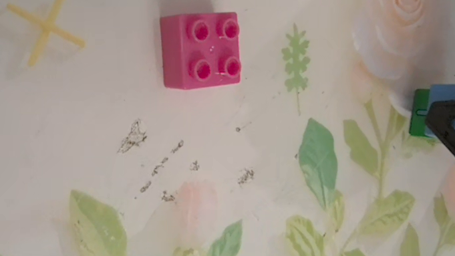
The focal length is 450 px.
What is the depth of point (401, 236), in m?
0.318
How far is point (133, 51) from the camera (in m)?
0.205
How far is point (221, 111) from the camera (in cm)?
23.1
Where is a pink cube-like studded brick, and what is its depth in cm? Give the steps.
Position in the image: (201, 37)
Edge pixels: (162, 53), (238, 48)
Apparent size = √((238 − 162)² + (53 − 48)²) = 76 px
Real size ≈ 3.5 cm
Depth = focal length × real size ÷ apparent size = 450 × 3.5 ÷ 76 = 20.7 cm
